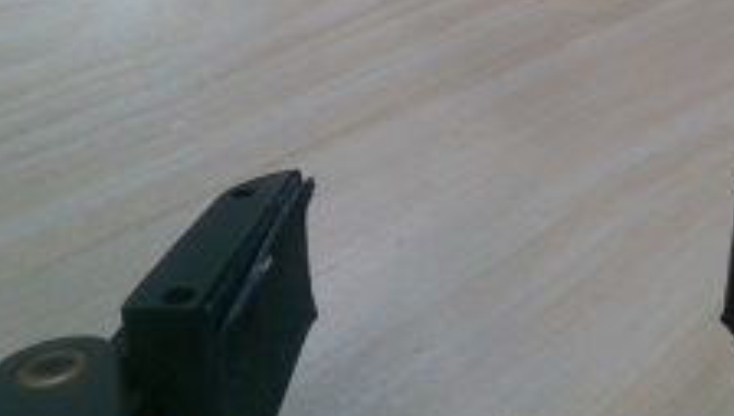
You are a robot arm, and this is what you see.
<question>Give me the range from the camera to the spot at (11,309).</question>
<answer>13.9 centimeters</answer>
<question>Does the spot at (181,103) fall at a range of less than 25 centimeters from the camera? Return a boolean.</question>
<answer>true</answer>
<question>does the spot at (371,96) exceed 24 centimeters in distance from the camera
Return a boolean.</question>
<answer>false</answer>
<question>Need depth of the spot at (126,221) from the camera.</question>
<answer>15.2 centimeters</answer>
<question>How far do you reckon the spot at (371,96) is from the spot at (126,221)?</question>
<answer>6.6 centimeters</answer>
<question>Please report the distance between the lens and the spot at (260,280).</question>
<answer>8.2 centimeters</answer>
